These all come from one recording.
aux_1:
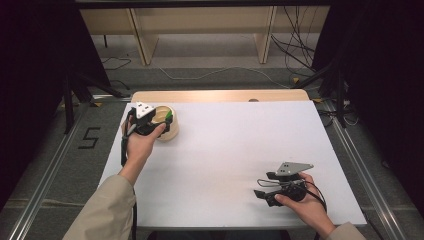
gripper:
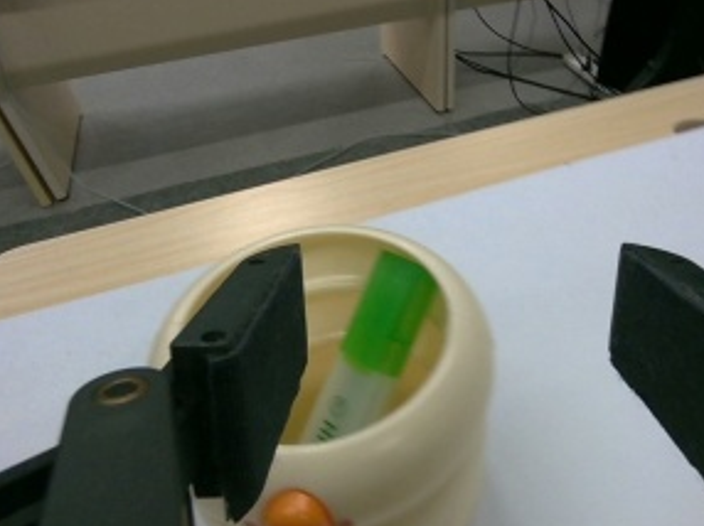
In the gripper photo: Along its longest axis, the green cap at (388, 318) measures 3.8 centimetres.
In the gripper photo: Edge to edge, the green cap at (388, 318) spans 2.1 centimetres.
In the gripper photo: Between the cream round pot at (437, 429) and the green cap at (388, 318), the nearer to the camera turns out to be the cream round pot.
